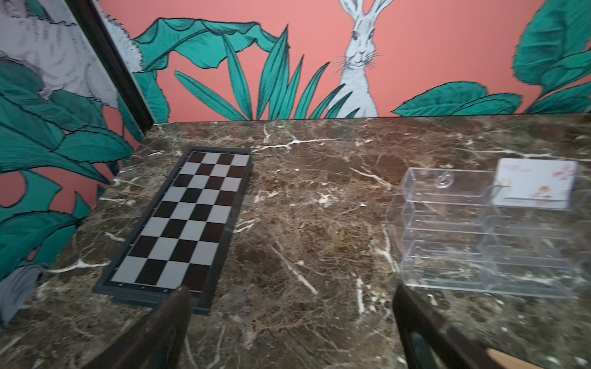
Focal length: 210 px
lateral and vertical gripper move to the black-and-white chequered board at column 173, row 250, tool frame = Left by 143 millimetres; down by 106 millimetres.
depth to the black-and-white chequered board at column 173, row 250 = 262 millimetres.
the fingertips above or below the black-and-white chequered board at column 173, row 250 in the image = Below.
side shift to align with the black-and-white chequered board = Left by 143 millimetres.
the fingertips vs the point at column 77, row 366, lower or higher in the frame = Higher.
